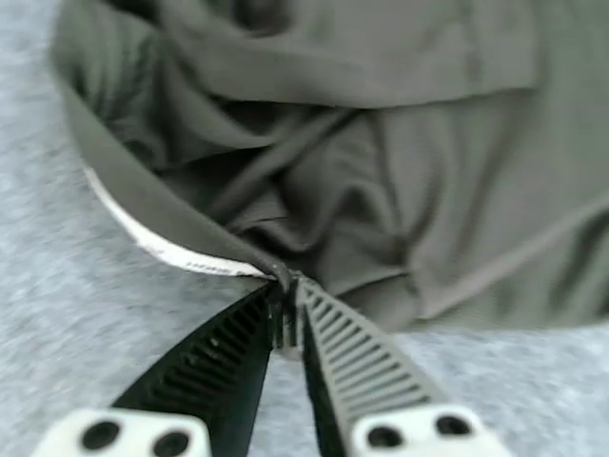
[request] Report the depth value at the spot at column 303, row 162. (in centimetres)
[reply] 13.4 cm.
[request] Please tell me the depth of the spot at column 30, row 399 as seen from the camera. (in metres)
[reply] 0.142 m.
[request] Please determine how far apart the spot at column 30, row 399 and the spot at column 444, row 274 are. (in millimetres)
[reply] 139 mm.
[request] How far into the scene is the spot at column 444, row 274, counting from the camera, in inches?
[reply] 5.1 in.
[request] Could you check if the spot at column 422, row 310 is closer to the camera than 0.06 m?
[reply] No.
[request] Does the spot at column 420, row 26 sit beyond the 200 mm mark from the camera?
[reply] No.
